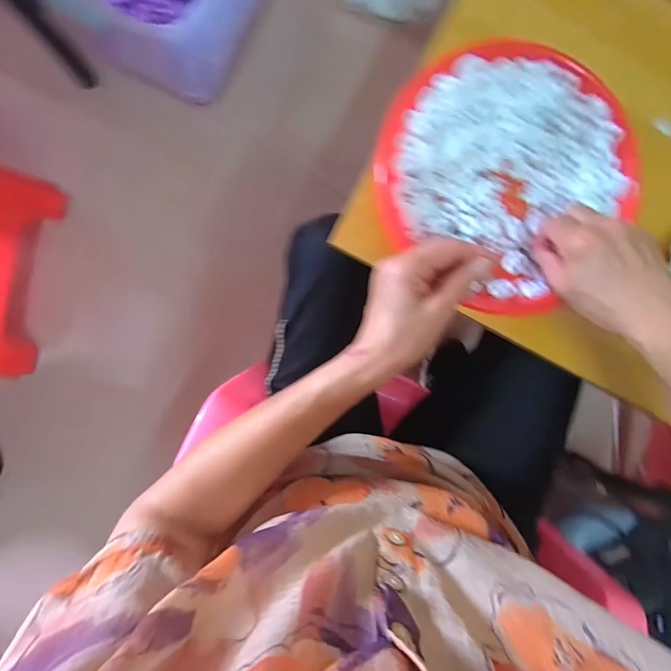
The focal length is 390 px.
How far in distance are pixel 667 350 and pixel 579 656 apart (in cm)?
20.1

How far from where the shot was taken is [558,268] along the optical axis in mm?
330

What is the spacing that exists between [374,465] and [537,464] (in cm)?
24.0

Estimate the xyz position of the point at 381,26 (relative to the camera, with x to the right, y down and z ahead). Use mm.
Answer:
(96, -644, 814)

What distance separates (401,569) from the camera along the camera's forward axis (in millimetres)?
266

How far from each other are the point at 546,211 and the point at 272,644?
1.307 feet

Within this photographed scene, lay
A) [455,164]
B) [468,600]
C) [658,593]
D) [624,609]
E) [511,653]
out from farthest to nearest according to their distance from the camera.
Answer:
[658,593], [624,609], [455,164], [468,600], [511,653]

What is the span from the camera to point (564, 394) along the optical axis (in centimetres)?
46.8

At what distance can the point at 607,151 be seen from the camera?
365 millimetres

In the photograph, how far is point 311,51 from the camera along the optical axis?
0.854 meters

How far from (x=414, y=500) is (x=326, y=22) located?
0.932 m

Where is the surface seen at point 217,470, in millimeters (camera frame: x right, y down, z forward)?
(-90, 103, 297)

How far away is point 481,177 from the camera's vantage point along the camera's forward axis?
1.195ft

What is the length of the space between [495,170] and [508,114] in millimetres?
51

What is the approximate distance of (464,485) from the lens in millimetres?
385

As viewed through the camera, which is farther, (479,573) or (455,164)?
(455,164)

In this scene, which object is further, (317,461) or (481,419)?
(481,419)

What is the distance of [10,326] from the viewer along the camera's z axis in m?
0.766

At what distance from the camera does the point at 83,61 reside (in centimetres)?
73.4

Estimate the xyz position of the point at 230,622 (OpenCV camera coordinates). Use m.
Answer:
(-0.059, 0.159, 0.217)

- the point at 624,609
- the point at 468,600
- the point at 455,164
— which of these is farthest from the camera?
the point at 624,609

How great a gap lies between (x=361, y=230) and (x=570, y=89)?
23.2 cm

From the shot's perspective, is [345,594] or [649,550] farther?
[649,550]
